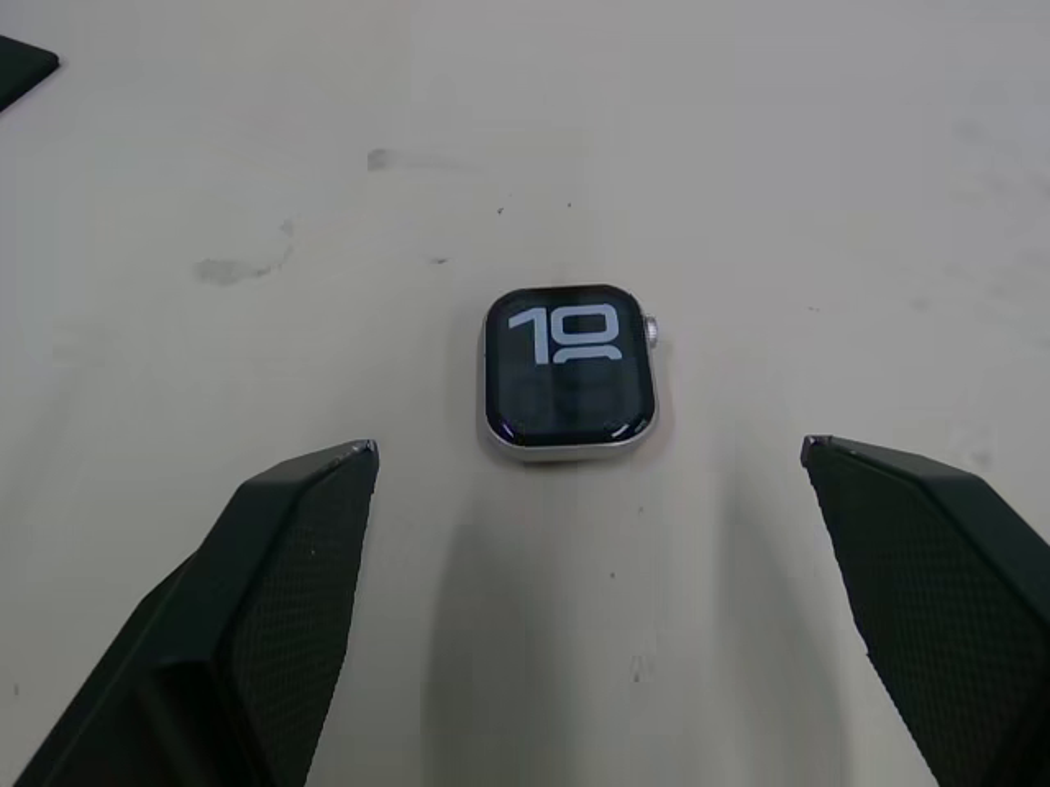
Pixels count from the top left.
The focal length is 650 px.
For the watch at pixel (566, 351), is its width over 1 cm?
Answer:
Yes
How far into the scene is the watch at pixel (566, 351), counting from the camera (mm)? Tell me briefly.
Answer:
Looking through the camera, the watch at pixel (566, 351) is about 131 mm away.
